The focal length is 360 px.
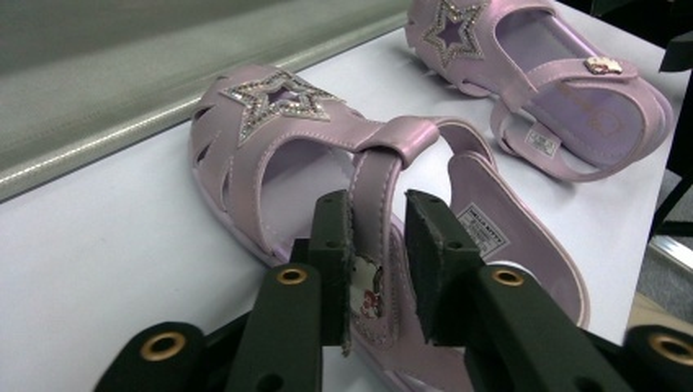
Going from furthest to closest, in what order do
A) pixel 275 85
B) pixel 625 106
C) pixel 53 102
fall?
pixel 625 106 → pixel 53 102 → pixel 275 85

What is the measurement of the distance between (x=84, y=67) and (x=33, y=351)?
0.148 metres

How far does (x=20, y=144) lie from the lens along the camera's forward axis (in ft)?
0.504

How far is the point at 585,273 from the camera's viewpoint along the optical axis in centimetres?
17.9

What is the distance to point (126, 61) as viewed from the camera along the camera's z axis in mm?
200

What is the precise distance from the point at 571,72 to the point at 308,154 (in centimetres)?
14.2

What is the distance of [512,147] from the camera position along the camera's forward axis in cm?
21.8

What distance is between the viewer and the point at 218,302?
0.444 ft

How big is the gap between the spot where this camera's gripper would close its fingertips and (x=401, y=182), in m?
0.081

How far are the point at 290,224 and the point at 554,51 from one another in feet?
0.626

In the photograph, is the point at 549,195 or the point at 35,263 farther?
the point at 549,195

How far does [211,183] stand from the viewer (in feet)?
0.456

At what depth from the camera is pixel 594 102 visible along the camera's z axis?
0.209m

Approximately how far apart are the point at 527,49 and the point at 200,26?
213mm

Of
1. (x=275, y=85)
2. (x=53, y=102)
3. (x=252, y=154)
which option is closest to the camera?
(x=252, y=154)

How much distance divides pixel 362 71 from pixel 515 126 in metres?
0.109

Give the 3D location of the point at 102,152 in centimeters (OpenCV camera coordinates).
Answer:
(-11.1, -2.0, 16.0)

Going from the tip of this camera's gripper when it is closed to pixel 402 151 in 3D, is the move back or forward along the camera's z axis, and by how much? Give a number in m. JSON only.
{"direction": "back", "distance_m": 0.032}

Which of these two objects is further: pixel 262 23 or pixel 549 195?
pixel 262 23

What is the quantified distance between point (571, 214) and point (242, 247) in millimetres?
181

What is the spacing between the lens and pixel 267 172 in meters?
0.169

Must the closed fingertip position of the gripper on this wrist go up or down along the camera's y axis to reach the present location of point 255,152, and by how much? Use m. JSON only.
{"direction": "up", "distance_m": 0.023}

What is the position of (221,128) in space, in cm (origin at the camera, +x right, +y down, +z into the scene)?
(-4.8, -2.6, 13.7)

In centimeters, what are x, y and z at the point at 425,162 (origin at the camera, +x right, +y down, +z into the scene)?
(4.5, -1.9, 20.4)

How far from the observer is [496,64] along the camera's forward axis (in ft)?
0.669

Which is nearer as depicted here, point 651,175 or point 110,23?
point 110,23

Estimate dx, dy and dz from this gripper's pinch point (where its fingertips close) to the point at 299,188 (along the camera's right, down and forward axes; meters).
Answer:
(-0.032, -0.011, 0.056)
